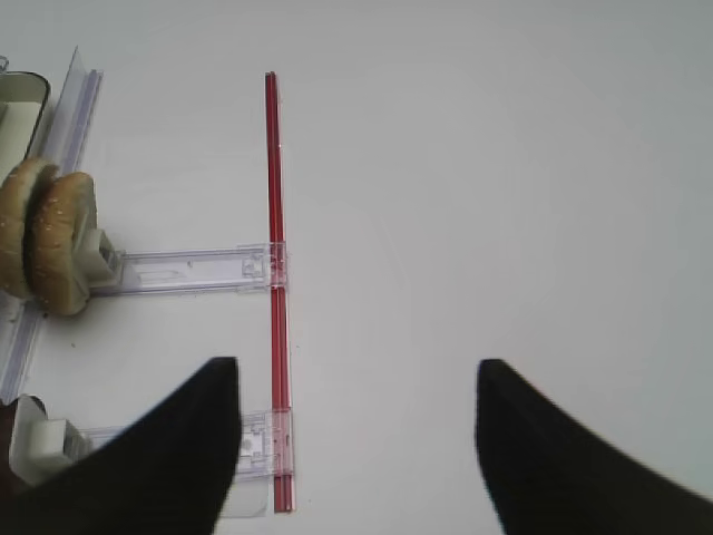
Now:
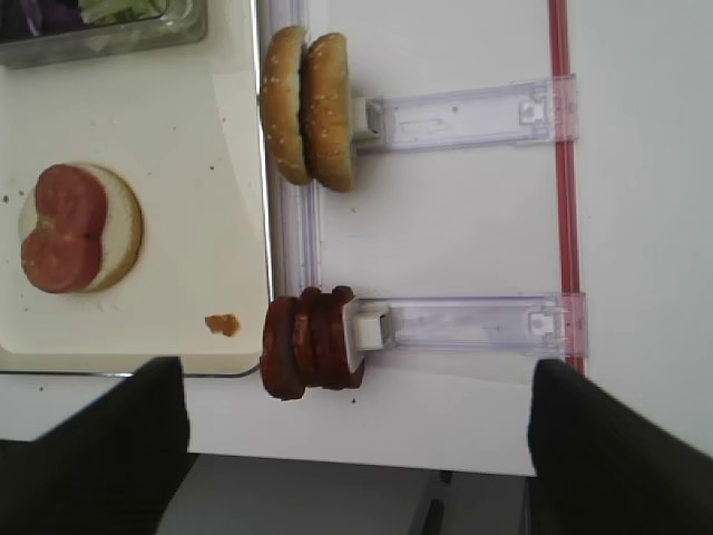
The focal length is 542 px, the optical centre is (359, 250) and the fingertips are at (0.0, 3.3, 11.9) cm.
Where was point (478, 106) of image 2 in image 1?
[209, 262]
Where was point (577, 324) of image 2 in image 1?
[284, 440]
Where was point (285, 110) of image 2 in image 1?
[14, 198]
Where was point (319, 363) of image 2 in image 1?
out of view
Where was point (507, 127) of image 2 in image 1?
[232, 277]
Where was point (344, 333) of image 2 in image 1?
[12, 436]
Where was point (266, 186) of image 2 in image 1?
out of view
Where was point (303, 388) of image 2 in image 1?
out of view
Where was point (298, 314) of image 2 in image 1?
out of view
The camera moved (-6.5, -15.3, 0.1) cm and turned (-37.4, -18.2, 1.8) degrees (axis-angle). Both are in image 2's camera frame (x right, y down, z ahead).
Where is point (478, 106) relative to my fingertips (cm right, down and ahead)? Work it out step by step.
Same point in image 1: (209, 262)
Lens distortion: small
Corrected for the turn = (209, 262) rotated by (37.4, 18.2, -1.8) degrees = (372, -137)
Shift in y = -137 - 106 = -243 px
Pixels from centre = -137 - 250 = -387 px
Depth = (focal length * move down - pixels from centre * move ahead) / shift = (542 * (-15.3) - (-387) * 0.1) / (-243) = (-8292.6 - (-38.7)) / (-243) = -8253.9 / (-243) = 34.0 cm
Right of the camera = (x - centre x) * depth / focal length = (478 - 359) * 34.0 / 542 = 7.5 cm
Down from the camera = (y - centre y) * depth / focal length = (106 - 250) * 34.0 / 542 = -9.0 cm
Offset = (right, down, depth) - fingertips = (7.5, -9.0, 34.0) - (0.0, 3.3, 11.9) = (7.5, -12.3, 22.1) cm
Would closing now pinch that exact spot? no
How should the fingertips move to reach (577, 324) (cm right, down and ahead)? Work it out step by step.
Same point in image 1: (284, 440)
Lens distortion: small
Corrected for the turn = (284, 440) rotated by (37.4, 18.2, -1.8) degrees = (464, 69)
Shift in y = 69 - 324 = -255 px
Pixels from centre = 69 - 250 = -181 px
Depth = (focal length * move down - pixels from centre * move ahead) / shift = (542 * (-15.3) - (-181) * 0.1) / (-255) = (-8292.6 - (-18.1)) / (-255) = -8274.5 / (-255) = 32.4 cm
Right of the camera = (x - centre x) * depth / focal length = (577 - 359) * 32.4 / 542 = 13.0 cm
Down from the camera = (y - centre y) * depth / focal length = (324 - 250) * 32.4 / 542 = 4.4 cm
Offset = (right, down, depth) - fingertips = (13.0, 4.4, 32.4) - (0.0, 3.3, 11.9) = (13.0, 1.1, 20.5) cm
Would closing now pinch that exact spot? no
